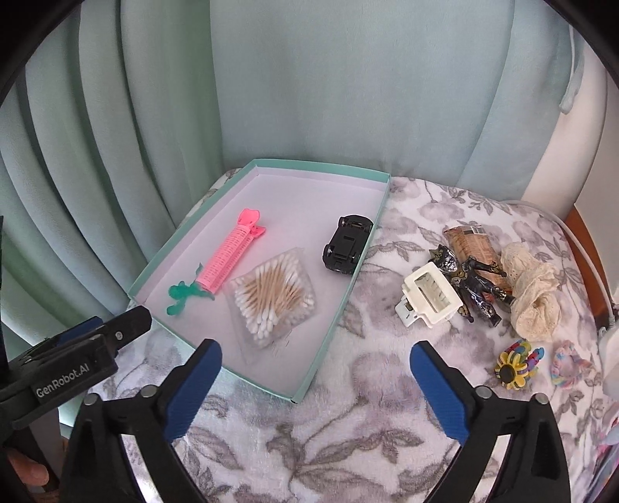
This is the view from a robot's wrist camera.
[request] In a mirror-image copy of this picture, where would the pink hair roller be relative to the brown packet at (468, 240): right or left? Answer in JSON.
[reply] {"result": "right"}
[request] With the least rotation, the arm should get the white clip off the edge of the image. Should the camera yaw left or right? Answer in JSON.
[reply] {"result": "left"}
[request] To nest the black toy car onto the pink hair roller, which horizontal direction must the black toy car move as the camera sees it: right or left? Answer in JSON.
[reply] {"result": "left"}
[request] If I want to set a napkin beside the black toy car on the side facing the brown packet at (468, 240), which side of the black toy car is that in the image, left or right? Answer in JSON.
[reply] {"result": "right"}
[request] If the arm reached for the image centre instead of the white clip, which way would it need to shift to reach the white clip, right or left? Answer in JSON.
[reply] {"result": "right"}
